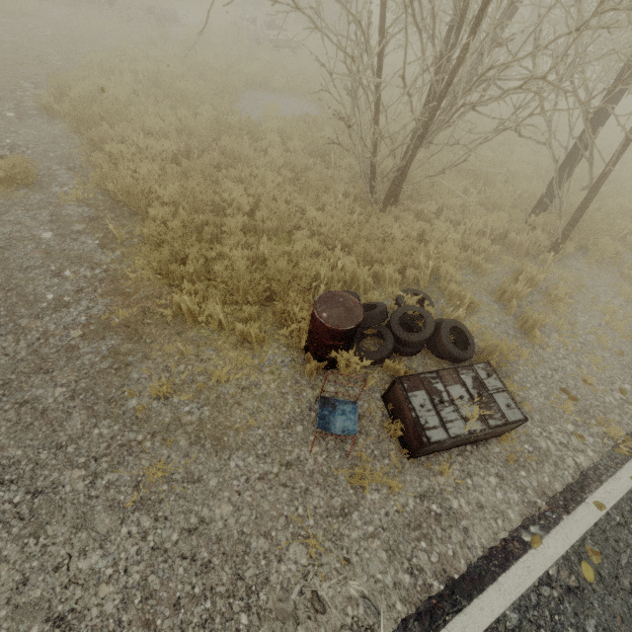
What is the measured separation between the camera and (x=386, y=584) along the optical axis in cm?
274

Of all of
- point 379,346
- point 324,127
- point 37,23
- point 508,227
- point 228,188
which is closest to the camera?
point 379,346

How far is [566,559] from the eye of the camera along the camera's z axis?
9.68 feet

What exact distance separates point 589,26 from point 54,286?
646cm

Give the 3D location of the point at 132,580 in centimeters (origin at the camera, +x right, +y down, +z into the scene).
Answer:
(-147, 212, 254)

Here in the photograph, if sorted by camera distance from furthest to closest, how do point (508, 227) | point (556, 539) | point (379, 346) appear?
1. point (508, 227)
2. point (379, 346)
3. point (556, 539)

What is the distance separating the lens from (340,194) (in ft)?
21.4

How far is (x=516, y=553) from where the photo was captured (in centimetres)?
295

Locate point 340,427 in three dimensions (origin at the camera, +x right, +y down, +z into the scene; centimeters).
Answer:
(24, 112, 318)

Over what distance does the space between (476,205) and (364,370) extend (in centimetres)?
564

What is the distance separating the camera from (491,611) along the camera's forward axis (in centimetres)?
263

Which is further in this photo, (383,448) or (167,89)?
(167,89)

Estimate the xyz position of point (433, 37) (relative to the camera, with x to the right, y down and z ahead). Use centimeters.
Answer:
(170, -406, 460)

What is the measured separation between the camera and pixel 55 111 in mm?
7645

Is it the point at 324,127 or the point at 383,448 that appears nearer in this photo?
the point at 383,448

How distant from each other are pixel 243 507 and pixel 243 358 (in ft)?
5.33

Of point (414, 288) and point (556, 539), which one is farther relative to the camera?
point (414, 288)

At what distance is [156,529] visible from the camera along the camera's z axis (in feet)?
9.07

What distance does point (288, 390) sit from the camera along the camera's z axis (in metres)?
3.80

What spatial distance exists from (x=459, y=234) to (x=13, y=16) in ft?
61.7

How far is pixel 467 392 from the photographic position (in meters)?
3.55

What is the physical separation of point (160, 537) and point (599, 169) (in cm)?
1351

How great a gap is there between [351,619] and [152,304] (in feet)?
13.8
